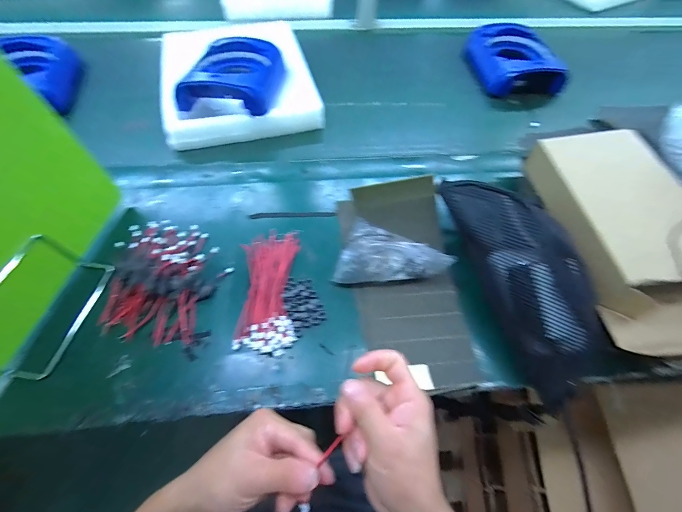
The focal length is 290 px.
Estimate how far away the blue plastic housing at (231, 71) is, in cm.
58.8
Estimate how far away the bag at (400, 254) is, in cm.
38.6
